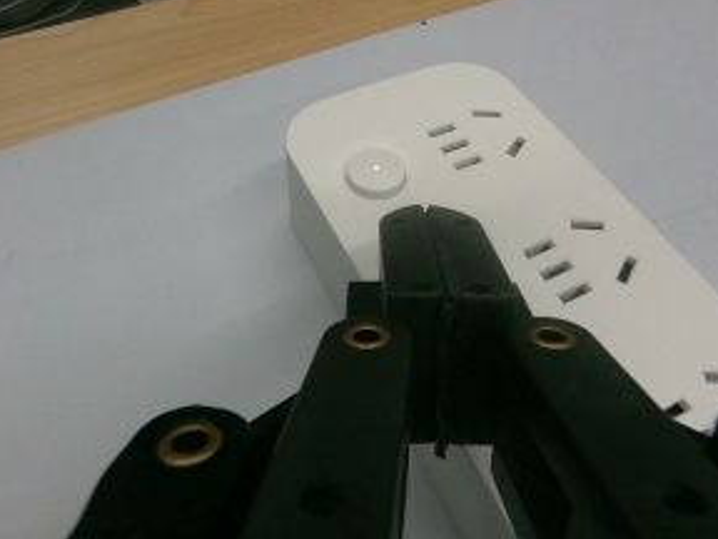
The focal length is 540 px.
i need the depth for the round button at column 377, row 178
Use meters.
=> It's roughly 0.132 meters from the lens.
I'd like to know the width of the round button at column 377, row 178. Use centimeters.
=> About 1.4 centimeters.
